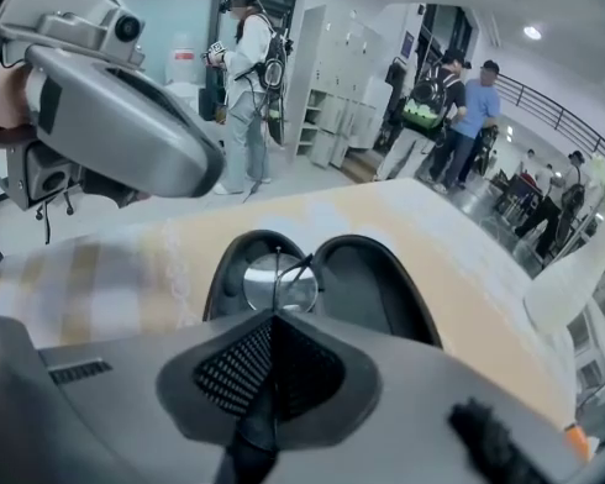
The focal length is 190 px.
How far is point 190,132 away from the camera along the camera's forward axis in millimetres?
55

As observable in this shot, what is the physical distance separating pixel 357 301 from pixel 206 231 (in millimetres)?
159

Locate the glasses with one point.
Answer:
[278, 277]

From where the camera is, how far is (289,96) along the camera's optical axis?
1836 millimetres

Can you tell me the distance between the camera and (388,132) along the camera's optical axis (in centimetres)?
276.8

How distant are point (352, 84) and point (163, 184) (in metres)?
2.603

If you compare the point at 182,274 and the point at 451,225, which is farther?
the point at 451,225

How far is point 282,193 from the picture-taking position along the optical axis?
1733 millimetres

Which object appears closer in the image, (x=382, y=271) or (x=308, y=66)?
(x=382, y=271)

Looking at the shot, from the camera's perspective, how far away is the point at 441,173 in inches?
95.81

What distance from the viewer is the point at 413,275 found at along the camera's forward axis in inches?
8.21

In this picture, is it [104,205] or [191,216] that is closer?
[191,216]

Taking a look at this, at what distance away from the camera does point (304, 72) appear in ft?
5.028

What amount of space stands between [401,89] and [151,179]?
372.8 cm

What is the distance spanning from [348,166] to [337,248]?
2487 millimetres

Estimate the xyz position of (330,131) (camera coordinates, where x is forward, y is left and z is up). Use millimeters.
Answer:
(1980, -360, 1297)

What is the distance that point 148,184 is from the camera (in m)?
0.052

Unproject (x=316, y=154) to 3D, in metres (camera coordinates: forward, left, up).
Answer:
(2.249, -0.204, 1.117)
